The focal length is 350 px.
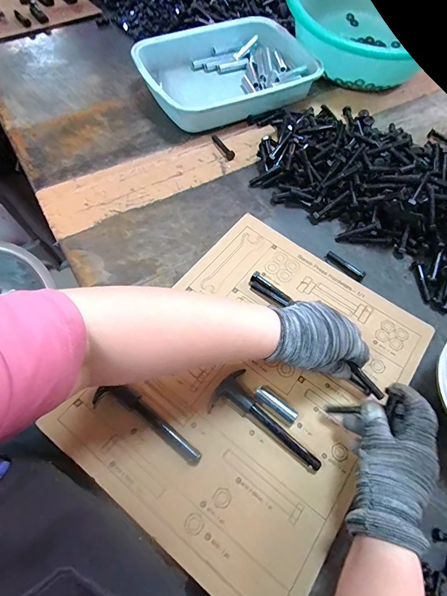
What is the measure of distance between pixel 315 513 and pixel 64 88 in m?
0.807

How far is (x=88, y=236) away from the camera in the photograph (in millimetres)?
501

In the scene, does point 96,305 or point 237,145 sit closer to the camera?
point 96,305

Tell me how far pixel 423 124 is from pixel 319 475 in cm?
66.6

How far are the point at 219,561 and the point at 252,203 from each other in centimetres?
45.2

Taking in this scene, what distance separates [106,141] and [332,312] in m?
0.496

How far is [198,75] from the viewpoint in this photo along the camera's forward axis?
716 millimetres

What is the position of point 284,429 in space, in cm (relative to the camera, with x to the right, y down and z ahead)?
(6.6, 14.3, 37.5)

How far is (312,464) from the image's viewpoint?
0.352 m

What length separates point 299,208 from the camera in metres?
0.542

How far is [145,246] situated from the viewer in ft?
1.630

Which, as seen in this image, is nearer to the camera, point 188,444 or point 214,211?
point 188,444

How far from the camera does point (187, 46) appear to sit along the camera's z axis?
694 mm

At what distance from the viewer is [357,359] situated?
1.162 feet

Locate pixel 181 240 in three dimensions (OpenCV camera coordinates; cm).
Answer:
(-6.1, -8.4, 50.4)

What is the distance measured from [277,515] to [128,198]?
464 millimetres

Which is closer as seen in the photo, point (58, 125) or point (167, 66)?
point (58, 125)

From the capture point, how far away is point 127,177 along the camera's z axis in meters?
0.562

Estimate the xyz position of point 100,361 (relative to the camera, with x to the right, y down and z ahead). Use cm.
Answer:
(-9.3, 4.9, 26.3)

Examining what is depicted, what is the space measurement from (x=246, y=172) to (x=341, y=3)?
56.1 cm

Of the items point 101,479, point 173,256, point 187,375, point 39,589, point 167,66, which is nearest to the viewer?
point 39,589

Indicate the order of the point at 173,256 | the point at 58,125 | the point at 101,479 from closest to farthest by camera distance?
1. the point at 101,479
2. the point at 173,256
3. the point at 58,125

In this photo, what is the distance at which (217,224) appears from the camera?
0.519 metres
